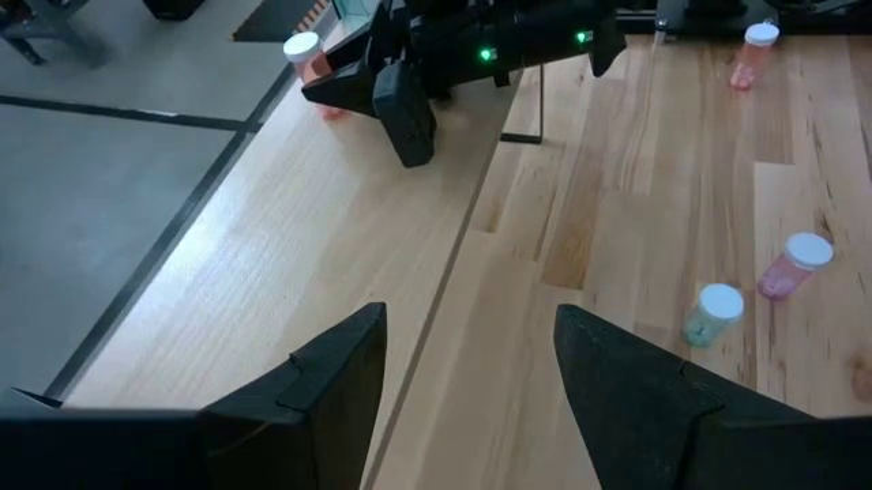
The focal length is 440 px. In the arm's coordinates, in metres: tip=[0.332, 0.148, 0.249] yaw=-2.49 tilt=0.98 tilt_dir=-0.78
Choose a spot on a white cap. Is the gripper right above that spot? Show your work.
White cap: pixel (807, 249)
Spot straight below the gripper: (532, 478)
Offset right in the image ≈ 0.205 m
Offset up in the image ≈ 0.124 m
Image right, in the arm's axes = (cos(yaw), sin(yaw)) = (cos(-2.49), sin(-2.49)) = (-0.795, -0.606)
Image up, in the arm's axes = (-sin(yaw), cos(yaw)) = (0.606, -0.795)
Move = offset right × image right + offset up × image up = 0.205 × (-0.795, -0.606) + 0.124 × (0.606, -0.795) = (-0.088, -0.223) m
Target = tip + move = (0.332, 0.148) + (-0.088, -0.223) = (0.244, -0.075) m
Length of the move = √((-0.088)² + (-0.223)²) = 0.240 m
Lined up (within 0.02 m)? 0.240 ≥ 0.02, so no
